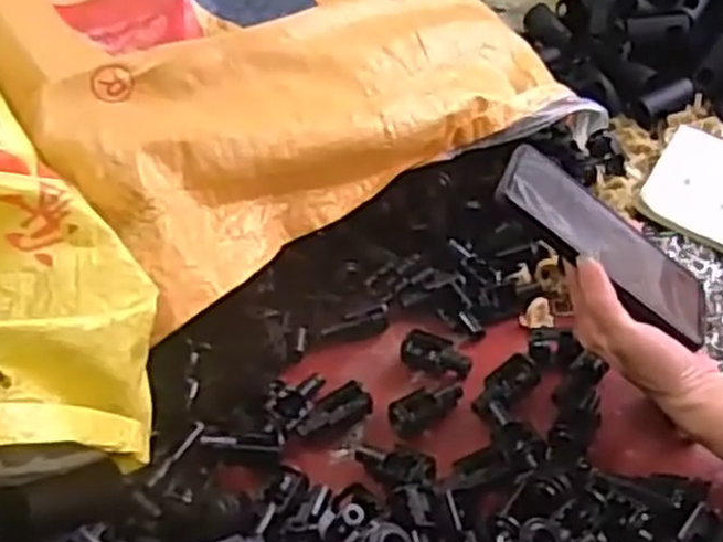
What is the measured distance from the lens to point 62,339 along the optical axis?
457mm

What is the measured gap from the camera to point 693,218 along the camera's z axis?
2.285 ft

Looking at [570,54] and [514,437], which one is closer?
[514,437]

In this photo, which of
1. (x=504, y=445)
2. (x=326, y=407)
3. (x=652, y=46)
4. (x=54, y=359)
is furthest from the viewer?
(x=652, y=46)

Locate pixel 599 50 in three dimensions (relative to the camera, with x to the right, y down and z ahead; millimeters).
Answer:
(239, -223, 847)

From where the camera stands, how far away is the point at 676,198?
711 millimetres

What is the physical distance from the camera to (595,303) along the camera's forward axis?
50.8 cm

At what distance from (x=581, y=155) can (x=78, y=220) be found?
1.344ft

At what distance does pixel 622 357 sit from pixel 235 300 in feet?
0.980

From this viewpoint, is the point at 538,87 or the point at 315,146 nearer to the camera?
the point at 315,146

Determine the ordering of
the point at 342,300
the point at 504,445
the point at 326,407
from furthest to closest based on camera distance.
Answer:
the point at 342,300 > the point at 326,407 > the point at 504,445

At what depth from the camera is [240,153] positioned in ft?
2.071

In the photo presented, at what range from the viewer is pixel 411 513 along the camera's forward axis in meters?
0.520

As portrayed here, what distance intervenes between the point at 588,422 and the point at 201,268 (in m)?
0.277

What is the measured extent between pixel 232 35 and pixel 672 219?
1.250ft

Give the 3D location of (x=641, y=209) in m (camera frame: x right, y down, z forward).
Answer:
(0.236, -0.052, 0.707)

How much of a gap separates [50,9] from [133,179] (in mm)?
223

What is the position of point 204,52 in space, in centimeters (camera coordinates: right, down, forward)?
(-11.5, -16.4, 67.4)

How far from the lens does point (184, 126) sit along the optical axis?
2.082ft

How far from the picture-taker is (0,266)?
19.14 inches

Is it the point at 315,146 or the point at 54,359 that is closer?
the point at 54,359

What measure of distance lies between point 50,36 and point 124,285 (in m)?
0.298

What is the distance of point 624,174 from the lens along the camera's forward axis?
73.9cm
